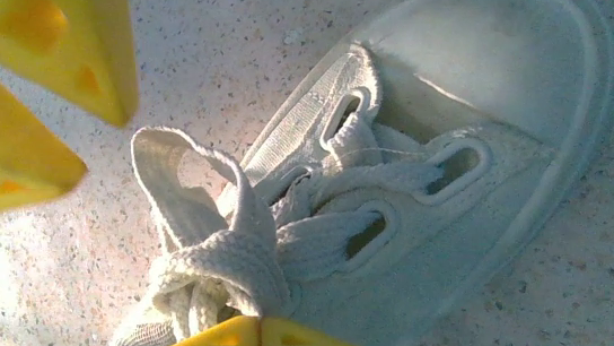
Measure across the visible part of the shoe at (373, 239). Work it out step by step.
Real span ≈ 9.3 cm
Opposite edges: (298, 86), (420, 334)
Span in pixels = sqrt((420 - 298)^2 + (334 - 86)^2) = 276 px
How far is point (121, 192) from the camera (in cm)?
25.0
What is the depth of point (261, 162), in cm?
16.2
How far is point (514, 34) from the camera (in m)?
0.123
